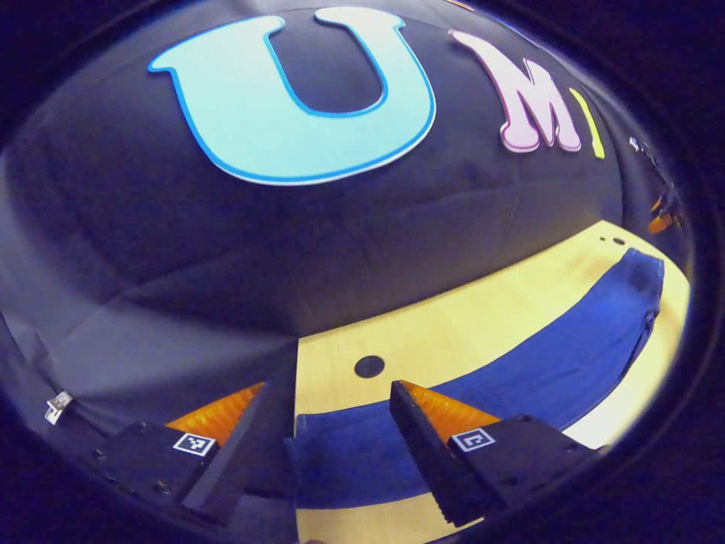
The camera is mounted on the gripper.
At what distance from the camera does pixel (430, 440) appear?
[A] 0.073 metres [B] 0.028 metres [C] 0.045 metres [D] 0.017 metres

[A]

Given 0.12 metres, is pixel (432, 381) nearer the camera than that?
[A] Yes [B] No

[B]

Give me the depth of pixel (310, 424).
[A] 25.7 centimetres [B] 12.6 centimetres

[A]

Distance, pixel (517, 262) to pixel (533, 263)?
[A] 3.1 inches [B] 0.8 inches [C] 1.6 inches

[C]

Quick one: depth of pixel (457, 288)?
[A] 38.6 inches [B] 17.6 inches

[B]

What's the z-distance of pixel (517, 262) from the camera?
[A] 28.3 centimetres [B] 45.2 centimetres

[B]

